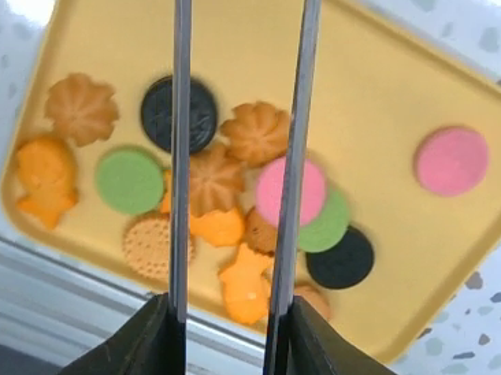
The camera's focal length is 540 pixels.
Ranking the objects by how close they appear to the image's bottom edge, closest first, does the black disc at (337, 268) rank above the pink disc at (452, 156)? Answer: Yes
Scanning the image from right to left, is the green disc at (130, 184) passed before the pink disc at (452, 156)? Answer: No
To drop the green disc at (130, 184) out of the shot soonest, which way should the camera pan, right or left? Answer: Right
